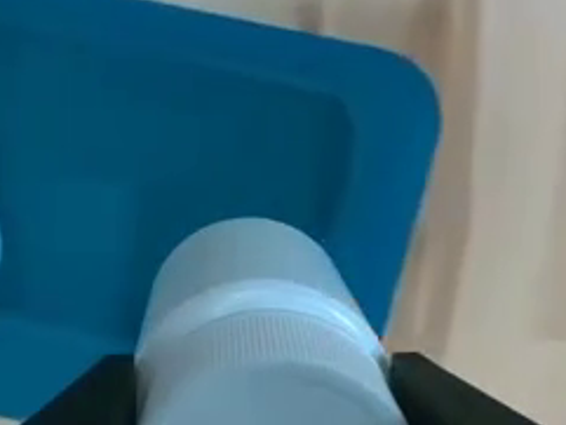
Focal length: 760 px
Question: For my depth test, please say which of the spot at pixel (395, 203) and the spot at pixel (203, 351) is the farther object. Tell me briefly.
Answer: My answer is the spot at pixel (395, 203).

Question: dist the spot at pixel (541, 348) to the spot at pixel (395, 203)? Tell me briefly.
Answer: It's about 82 mm.

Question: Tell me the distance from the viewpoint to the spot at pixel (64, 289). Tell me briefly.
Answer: It's roughly 279 mm from the lens.

